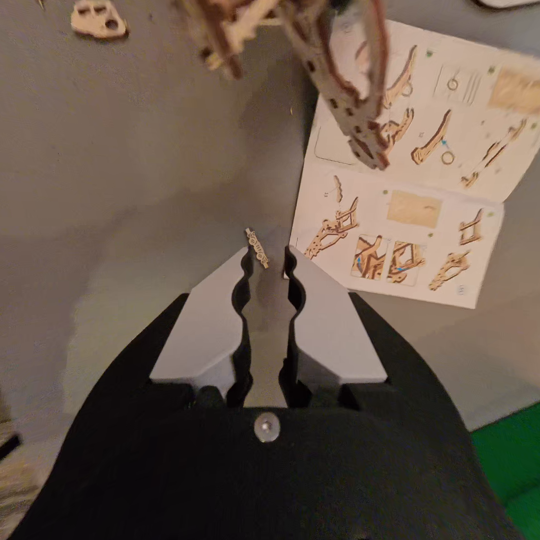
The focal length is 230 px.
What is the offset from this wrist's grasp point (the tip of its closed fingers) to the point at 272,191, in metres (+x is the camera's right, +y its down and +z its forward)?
(0.001, -0.043, 0.014)

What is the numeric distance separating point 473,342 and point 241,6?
25.9 centimetres

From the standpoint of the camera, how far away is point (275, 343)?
0.588ft

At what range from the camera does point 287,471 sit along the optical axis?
43mm

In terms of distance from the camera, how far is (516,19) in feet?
0.54

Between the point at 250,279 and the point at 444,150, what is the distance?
0.556 feet

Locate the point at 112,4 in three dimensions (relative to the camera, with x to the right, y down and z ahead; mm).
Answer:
(-101, -170, 145)

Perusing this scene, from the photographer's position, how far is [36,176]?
6.00 inches

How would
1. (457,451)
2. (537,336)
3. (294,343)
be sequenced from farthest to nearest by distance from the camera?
1. (537,336)
2. (294,343)
3. (457,451)

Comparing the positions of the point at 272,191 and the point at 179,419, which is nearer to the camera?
the point at 179,419

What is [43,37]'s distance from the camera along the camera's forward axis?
0.473 ft

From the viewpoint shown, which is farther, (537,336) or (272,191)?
(537,336)

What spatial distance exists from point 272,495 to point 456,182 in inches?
8.71

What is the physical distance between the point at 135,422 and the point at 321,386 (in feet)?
0.16

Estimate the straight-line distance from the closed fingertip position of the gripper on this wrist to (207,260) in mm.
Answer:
49

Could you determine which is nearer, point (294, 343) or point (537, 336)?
point (294, 343)

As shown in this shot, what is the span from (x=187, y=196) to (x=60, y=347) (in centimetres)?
14.4

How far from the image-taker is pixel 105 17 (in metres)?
0.14

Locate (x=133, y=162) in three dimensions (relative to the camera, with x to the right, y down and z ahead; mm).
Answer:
(-94, -74, 157)

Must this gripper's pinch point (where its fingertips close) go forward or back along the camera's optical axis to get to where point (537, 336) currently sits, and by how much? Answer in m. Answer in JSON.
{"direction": "forward", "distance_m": 0.045}

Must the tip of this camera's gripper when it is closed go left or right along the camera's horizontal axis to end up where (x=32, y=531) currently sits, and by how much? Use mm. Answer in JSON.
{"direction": "left", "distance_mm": 41}

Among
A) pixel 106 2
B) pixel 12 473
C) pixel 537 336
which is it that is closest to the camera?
pixel 106 2

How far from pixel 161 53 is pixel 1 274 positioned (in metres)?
0.19

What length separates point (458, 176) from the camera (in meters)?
0.17

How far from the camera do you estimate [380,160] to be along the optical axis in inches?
3.97

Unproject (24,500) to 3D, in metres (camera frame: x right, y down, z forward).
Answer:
(-0.953, 0.894, 0.879)

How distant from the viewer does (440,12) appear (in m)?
0.16
